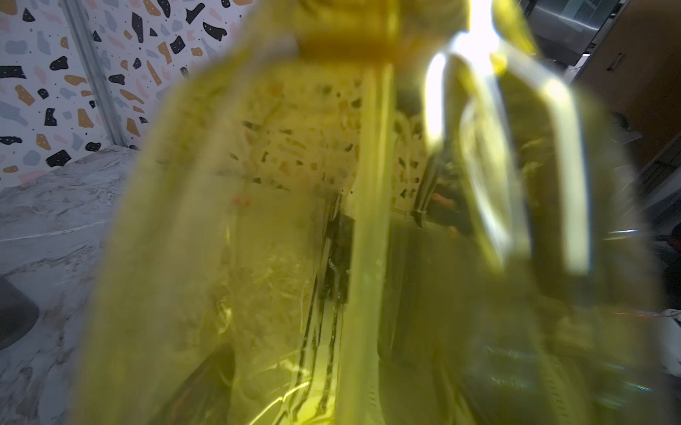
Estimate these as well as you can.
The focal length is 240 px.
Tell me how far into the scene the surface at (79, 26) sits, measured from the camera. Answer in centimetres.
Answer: 59.0
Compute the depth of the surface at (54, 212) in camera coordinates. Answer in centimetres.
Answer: 49.4
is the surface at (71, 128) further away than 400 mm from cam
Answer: Yes.
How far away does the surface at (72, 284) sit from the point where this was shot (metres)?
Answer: 0.396
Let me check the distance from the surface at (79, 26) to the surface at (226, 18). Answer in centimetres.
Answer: 36.7
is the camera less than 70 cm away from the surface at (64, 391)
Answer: Yes.
